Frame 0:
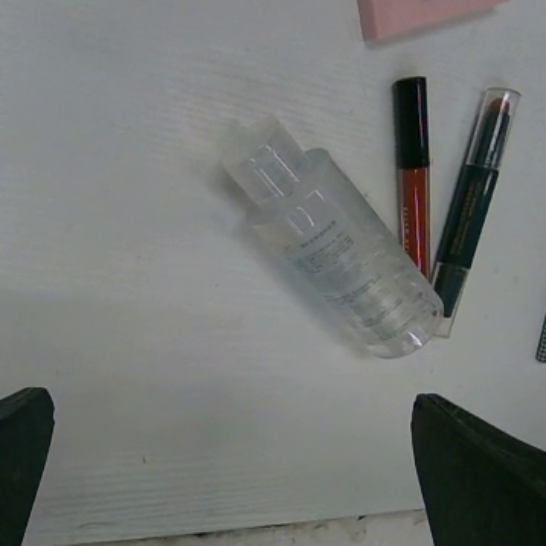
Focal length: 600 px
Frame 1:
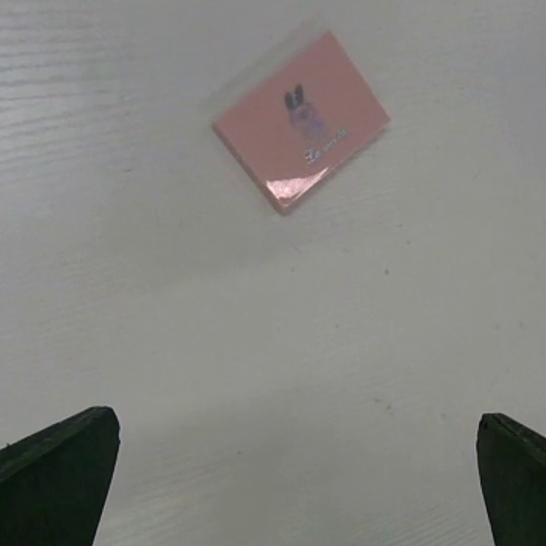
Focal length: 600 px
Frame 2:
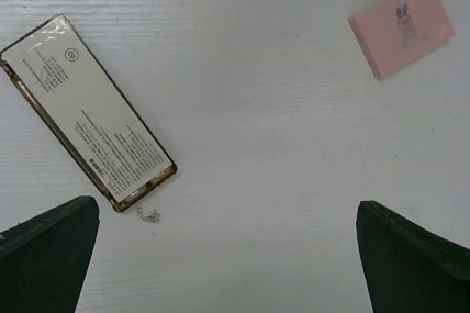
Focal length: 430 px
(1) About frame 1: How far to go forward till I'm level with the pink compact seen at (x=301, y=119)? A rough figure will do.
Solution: 181 millimetres
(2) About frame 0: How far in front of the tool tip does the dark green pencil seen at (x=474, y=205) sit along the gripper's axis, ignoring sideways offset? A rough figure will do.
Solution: 147 millimetres
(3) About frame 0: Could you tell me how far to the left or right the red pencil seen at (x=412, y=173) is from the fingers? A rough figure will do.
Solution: Right 78 millimetres
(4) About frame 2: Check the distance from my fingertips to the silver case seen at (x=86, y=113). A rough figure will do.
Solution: 169 millimetres
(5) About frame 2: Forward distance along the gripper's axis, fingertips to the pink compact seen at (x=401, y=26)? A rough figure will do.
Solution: 204 millimetres
